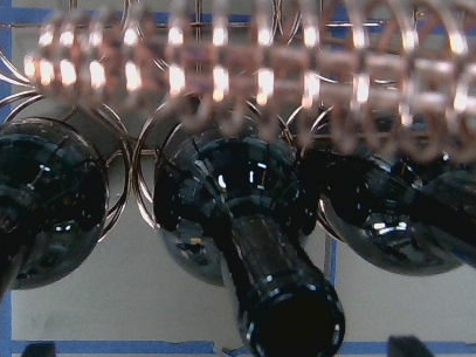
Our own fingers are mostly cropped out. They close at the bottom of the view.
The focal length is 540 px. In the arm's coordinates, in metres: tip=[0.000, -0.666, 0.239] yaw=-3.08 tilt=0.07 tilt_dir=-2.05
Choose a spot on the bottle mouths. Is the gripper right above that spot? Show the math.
Bottle mouths: at (292, 321)
Where the gripper would land: (199, 280)
Gap right in the image ≈ 0.017 m
Gap up in the image ≈ 0.014 m (measured parallel to the ground, though from here the point appears below the landing spot)
Image right, in the arm's axes = (cos(yaw), sin(yaw)) = (cos(-3.08), sin(-3.08)) = (-0.998, -0.062)
Image up, in the arm's axes = (-sin(yaw), cos(yaw)) = (0.062, -0.998)
Move = gap right * image right + gap up * image up = 0.017 * (-0.998, -0.062) + 0.014 * (0.062, -0.998) = (-0.016, -0.015) m
Target = tip + move = (0.000, -0.666) + (-0.016, -0.015) = (-0.016, -0.681) m
Length of the move = sqrt((-0.016)^2 + (-0.015)^2) = 0.022 m
Lined up (within 0.02 m)? 0.022 >= 0.02, so no
